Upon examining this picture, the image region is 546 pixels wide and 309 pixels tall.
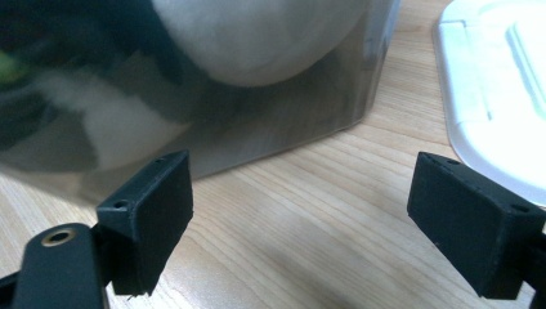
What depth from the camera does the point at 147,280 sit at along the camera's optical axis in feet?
0.221

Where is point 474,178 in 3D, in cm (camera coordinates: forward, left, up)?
(7.4, -5.4, -0.6)

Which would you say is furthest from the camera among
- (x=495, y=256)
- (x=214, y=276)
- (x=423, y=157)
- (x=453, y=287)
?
(x=214, y=276)

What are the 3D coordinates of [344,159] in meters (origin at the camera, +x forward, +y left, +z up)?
(0.155, -0.040, -0.003)

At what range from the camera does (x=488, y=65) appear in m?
0.166

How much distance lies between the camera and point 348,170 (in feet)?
0.494

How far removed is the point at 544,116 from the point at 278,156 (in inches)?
5.52

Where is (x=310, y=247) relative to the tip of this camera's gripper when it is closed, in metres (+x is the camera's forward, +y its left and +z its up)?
(0.019, -0.009, -0.037)

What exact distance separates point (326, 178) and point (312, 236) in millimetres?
33

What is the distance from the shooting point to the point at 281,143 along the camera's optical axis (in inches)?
6.33

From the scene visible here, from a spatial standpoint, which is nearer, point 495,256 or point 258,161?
point 495,256

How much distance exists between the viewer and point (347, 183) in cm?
14.6

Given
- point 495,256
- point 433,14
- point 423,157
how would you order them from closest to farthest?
point 495,256, point 423,157, point 433,14

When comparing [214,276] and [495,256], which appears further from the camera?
[214,276]

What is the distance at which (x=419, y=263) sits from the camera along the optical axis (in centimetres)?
11.8

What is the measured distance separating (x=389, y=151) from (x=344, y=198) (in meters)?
0.038

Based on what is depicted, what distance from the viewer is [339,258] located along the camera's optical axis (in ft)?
0.412

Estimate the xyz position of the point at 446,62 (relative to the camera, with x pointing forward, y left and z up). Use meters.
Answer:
(0.173, -0.108, 0.057)

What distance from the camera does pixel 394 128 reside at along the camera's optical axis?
16.0 centimetres

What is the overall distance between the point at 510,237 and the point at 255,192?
4.40 inches

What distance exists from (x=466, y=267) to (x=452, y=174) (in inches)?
0.94

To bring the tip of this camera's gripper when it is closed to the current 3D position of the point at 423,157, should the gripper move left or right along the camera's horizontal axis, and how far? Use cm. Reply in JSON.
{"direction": "right", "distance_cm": 3.8}

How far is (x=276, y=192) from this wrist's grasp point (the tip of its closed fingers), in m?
0.042

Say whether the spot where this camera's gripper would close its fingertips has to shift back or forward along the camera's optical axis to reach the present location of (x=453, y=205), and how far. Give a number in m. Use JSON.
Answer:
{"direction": "back", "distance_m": 0.037}

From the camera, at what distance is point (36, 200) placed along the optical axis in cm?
18.4

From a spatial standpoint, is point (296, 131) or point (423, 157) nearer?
point (423, 157)

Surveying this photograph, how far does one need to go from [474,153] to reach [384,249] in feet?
0.210
